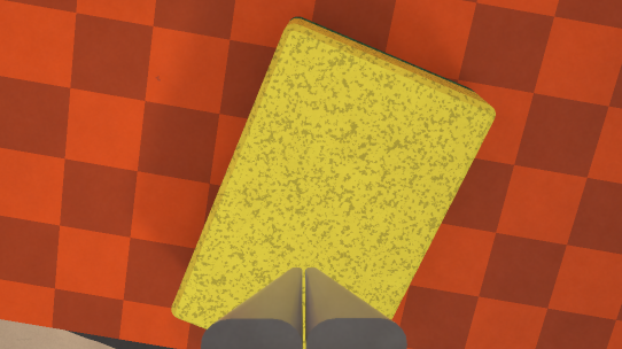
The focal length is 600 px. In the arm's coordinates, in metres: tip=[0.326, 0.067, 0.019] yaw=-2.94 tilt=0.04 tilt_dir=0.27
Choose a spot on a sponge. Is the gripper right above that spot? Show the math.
Sponge: pixel (334, 176)
Spot straight below the gripper: (308, 223)
Error right in the picture ≈ 0.008 m
Error up in the picture ≈ 0.016 m
Picture right, in the arm's axes = (cos(yaw), sin(yaw)) = (cos(-2.94), sin(-2.94)) = (-0.980, -0.200)
Picture up, in the arm's axes = (-sin(yaw), cos(yaw)) = (0.200, -0.980)
Move = error right * picture right + error up * picture up = 0.008 * (-0.980, -0.200) + 0.016 * (0.200, -0.980) = (-0.005, -0.017) m
Goal = tip + move = (0.326, 0.067) + (-0.005, -0.017) = (0.321, 0.050) m
Distance to move = sqrt((-0.005)^2 + (-0.017)^2) = 0.018 m
Lined up (within 0.02 m)? 0.018 < 0.02, so yes
